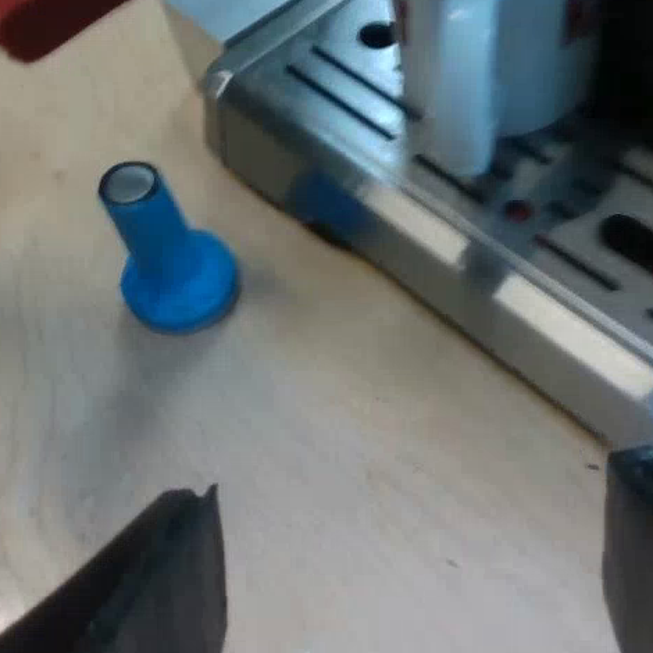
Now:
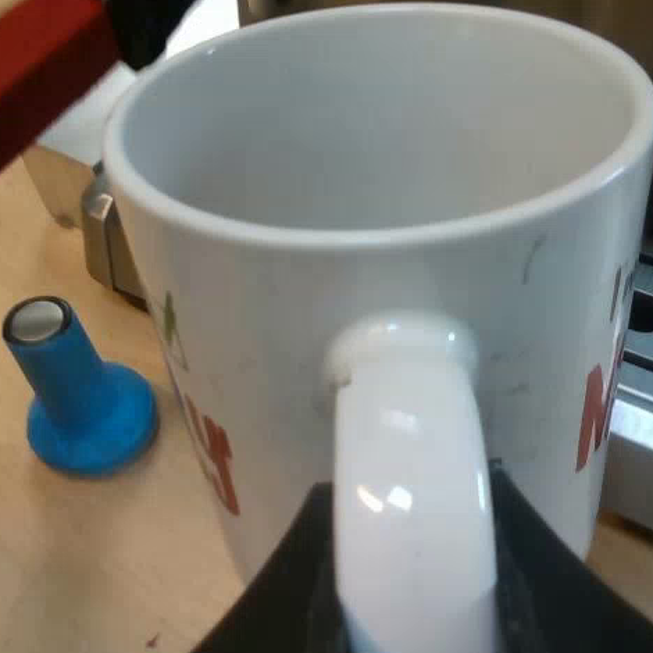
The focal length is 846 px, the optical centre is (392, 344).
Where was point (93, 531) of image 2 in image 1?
[159, 380]
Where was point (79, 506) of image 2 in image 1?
[153, 355]
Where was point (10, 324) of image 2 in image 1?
[106, 184]
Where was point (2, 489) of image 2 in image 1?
[93, 326]
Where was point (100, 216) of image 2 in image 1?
[217, 92]
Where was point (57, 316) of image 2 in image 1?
[148, 181]
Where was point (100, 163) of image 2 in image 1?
[233, 38]
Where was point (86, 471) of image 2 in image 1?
[163, 326]
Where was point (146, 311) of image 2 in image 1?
[252, 189]
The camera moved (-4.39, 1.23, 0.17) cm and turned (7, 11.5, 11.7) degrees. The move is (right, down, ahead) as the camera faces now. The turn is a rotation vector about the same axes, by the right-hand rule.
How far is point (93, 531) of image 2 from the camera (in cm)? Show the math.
In image 1: (159, 380)
Lens distortion: small
Corrected for the turn = (159, 380) rotated by (-7, -11.5, -11.7) degrees = (-17, 561)
Disparity in x = -17 - 93 = -110 px
Pixels from centre = -17 - 392 = -409 px
Depth = (focal length * move right - pixels from centre * move ahead) / disparity = (846 * (-4.39) - (-409) * 0.17) / (-110) = (-3713.94 - (-69.53)) / (-110) = -3644.41 / (-110) = 33.1 cm
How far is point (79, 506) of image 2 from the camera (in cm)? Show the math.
In image 1: (153, 355)
Lens distortion: small
Corrected for the turn = (153, 355) rotated by (-7, -11.5, -11.7) degrees = (-29, 536)
Disparity in x = -29 - 79 = -108 px
Pixels from centre = -29 - 392 = -421 px
Depth = (focal length * move right - pixels from centre * move ahead) / disparity = (846 * (-4.39) - (-421) * 0.17) / (-108) = (-3713.94 - (-71.57)) / (-108) = -3642.37 / (-108) = 33.7 cm
